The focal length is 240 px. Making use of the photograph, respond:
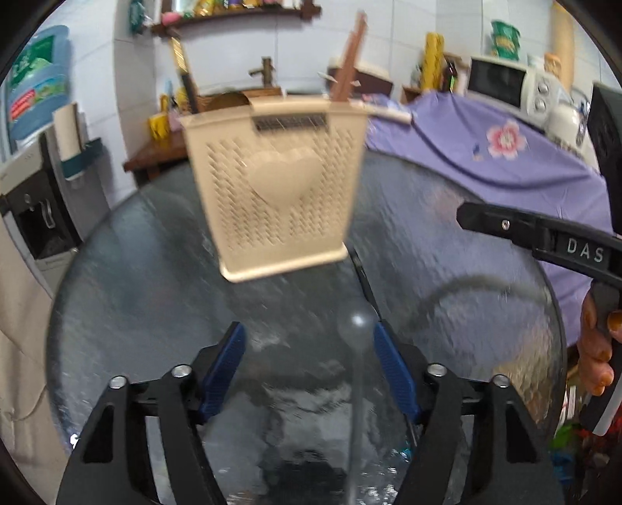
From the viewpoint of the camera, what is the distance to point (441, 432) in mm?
44

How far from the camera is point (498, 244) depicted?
11.76 inches

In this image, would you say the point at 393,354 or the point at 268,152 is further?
the point at 268,152

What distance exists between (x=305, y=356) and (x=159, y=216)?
0.304m

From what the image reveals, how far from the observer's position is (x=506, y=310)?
0.679 ft

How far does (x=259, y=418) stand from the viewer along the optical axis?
0.139 meters

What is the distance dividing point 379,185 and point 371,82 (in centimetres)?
71.7

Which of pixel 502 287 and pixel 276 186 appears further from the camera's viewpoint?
pixel 502 287

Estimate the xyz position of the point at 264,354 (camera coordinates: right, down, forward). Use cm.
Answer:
(-3.7, 7.4, 17.7)

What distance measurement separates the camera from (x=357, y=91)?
2.533 feet

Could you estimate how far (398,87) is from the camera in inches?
38.96

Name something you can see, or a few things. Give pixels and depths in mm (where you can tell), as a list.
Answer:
- water dispenser (35,155)
- round glass table (136,272)
- gold-banded dark utensil (183,70)
- metal spoon (356,338): 191 mm
- beige perforated utensil holder (276,194): 176 mm
- black chopstick (364,278): 234 mm

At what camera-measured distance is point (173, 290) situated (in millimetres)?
217

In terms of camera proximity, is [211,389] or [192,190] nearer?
[211,389]

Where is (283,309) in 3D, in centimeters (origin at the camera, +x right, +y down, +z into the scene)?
(-2.5, 4.3, 21.0)

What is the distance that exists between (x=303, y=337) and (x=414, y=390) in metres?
0.132

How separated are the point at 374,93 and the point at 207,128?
3.204ft

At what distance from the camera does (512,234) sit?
0.106 metres
